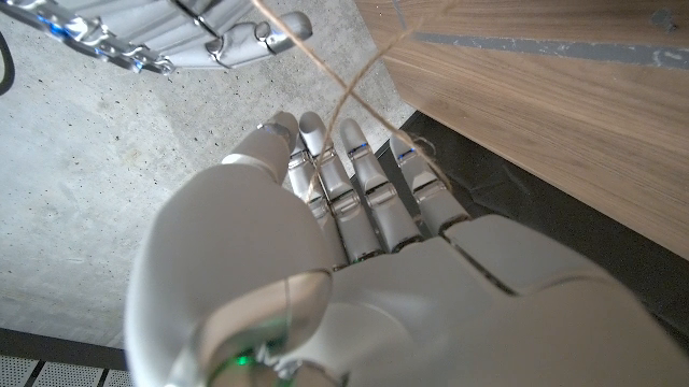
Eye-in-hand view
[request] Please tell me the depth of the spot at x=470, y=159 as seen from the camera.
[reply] Roughly 589 mm
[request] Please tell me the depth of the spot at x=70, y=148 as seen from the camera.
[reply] Roughly 637 mm
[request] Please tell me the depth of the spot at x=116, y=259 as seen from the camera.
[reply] Roughly 839 mm
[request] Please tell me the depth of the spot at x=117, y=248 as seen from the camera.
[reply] Roughly 821 mm
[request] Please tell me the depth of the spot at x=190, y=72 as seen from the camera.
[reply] Roughly 631 mm
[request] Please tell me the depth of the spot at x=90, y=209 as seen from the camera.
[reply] Roughly 730 mm
